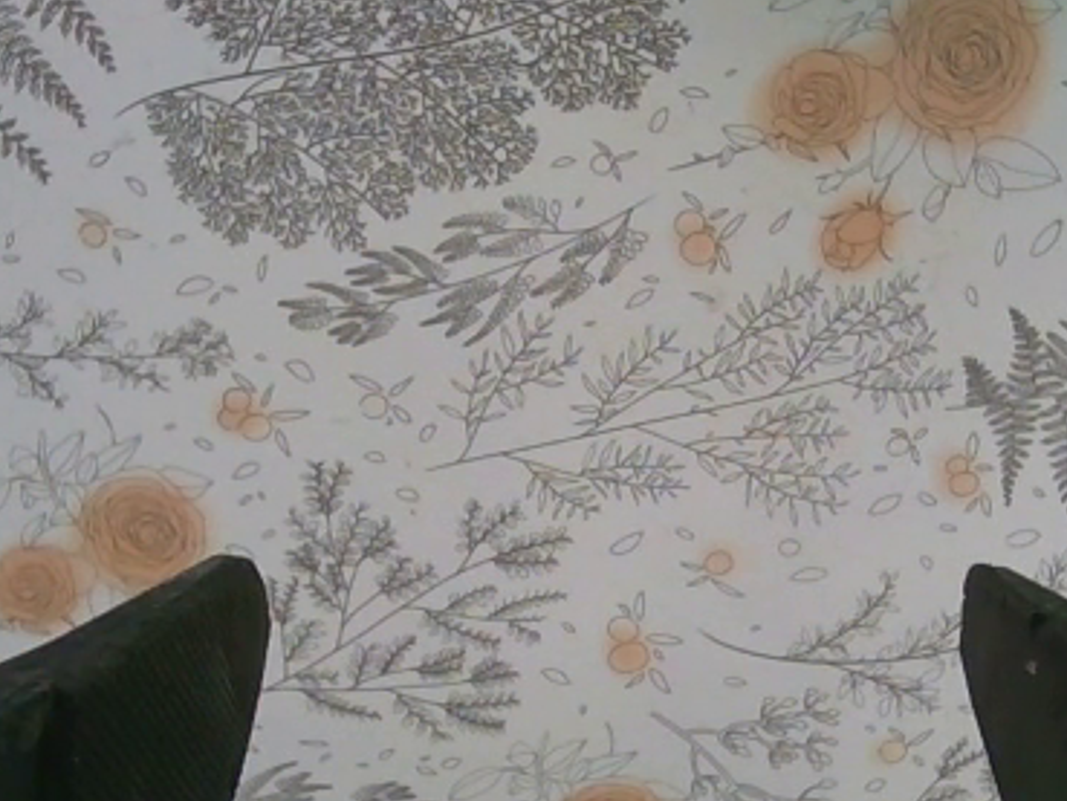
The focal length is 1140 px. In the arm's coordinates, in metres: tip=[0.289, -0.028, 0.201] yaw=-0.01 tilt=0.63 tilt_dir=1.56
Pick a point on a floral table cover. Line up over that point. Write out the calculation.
Floral table cover: pixel (556, 325)
Going straight down, the gripper lands at: (612, 351)
Error right in the picture ≈ -0.016 m
Error up in the picture ≈ 0.008 m
Picture right, in the arm's axes = (cos(yaw), sin(yaw)) = (cos(-0.01), sin(-0.01)) = (1.000, -0.010)
Picture up, in the arm's axes = (-sin(yaw), cos(yaw)) = (0.010, 1.000)
Move = error right * picture right + error up * picture up = -0.016 * (1.000, -0.010) + 0.008 * (0.010, 1.000) = (-0.016, 0.008) m
New position = tip + move = (0.289, -0.028) + (-0.016, 0.008) = (0.273, -0.020) m
Length of the move = sqrt((-0.016)^2 + 0.008^2) = 0.018 m
Lined up before the move (within 0.02 m)? 0.018 < 0.02, so yes
